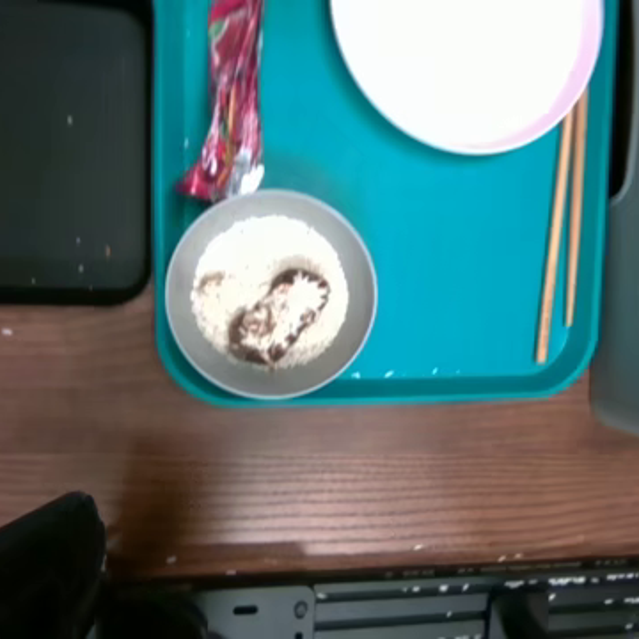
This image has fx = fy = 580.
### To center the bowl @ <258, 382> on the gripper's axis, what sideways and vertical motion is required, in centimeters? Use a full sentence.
The alignment correction needed for the bowl @ <258, 382> in the gripper frame is 7.2 cm left and 11.2 cm down.

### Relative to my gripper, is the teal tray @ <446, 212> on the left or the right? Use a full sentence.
Horizontally, the teal tray @ <446, 212> is offset from the gripper to the right.

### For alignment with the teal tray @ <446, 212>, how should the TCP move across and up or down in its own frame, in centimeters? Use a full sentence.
Aligning the claw with the teal tray @ <446, 212> in the gripper's frame takes 4.6 cm right and 3.5 cm down.

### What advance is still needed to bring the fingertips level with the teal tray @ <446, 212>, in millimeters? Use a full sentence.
Counting only the direction the gripper points, the teal tray @ <446, 212> is ahead of the jaw tips by 320 mm.

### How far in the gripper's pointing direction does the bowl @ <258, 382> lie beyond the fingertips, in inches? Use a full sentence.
Moving straight along its axis, the tool tip reaches the level of the bowl @ <258, 382> after 8.8 in.

